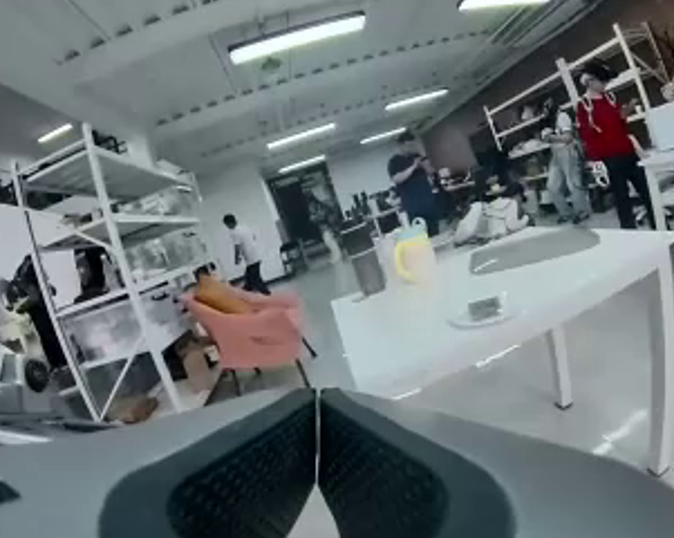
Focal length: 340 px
- the point at (108, 41) camera range: 1.97 m.
- nearer of the plate near (478, 314) and the point at (440, 267): The plate near (478, 314).
- nearest to cam (the point at (639, 247)|the point at (164, 72)): The point at (639, 247).
- measured depth of the point at (142, 326): 1.72 m.
- direct distance the plate near (478, 314)–the point at (108, 41): 3.06 m.
- range the point at (191, 350) to the point at (90, 362): 0.65 m.
- the point at (191, 350) compared to the point at (90, 362), nearer: The point at (90, 362).
